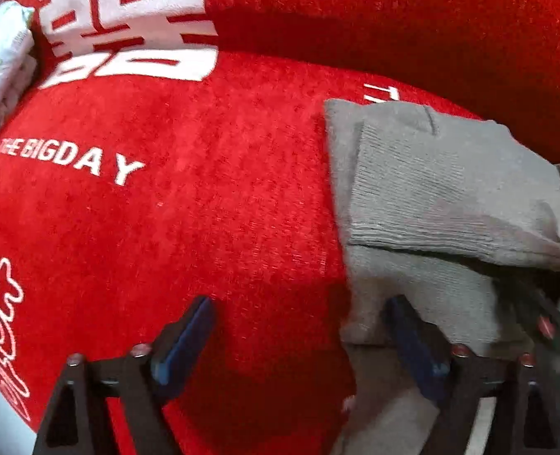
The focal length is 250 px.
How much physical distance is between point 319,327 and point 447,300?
7.9 cm

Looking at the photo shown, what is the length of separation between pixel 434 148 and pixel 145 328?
0.242m

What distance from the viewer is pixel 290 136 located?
0.184 metres

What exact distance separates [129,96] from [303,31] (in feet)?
0.608

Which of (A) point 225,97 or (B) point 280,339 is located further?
(A) point 225,97

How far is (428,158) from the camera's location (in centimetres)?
16.1

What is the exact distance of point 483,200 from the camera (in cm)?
14.5

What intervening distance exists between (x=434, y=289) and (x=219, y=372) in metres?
0.134

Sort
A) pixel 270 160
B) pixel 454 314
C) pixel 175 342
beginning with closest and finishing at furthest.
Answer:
pixel 175 342 → pixel 454 314 → pixel 270 160

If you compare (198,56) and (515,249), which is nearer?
(515,249)

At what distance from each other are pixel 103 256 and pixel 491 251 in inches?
9.99

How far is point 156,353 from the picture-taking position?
2.92 inches

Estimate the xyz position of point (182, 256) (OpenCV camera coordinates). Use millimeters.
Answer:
(-62, 18, 151)

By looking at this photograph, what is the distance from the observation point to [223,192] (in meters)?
0.167

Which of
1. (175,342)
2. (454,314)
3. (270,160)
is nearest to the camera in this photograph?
(175,342)

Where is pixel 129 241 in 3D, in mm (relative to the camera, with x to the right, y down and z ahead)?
(-105, 10, 154)

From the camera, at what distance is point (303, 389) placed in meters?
0.123

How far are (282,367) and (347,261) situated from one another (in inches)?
2.78

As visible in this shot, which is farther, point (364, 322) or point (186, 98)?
point (186, 98)

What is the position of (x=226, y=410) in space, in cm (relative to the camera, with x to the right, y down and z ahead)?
(-3.3, 10.7, 11.9)

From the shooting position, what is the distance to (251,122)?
0.192 m

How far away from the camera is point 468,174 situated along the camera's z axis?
0.159 meters

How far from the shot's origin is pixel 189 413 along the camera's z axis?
0.386ft
